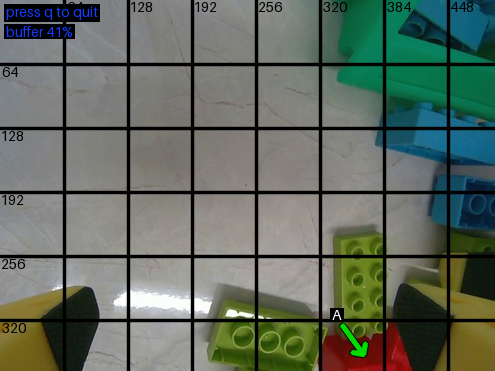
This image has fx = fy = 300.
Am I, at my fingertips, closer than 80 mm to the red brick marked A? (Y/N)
N

